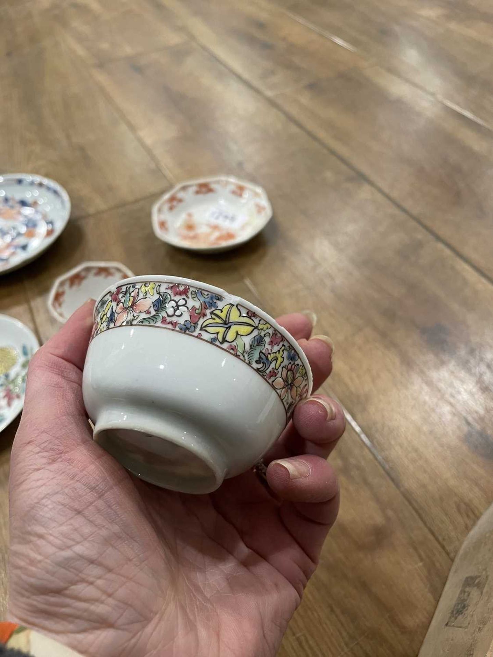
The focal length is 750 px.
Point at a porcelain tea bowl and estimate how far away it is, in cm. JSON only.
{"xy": [187, 382], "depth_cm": 30.4}
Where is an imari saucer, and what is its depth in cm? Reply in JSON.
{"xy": [211, 213], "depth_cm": 61.2}
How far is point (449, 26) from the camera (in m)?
0.798
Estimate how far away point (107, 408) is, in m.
0.328
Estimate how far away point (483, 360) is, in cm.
46.0
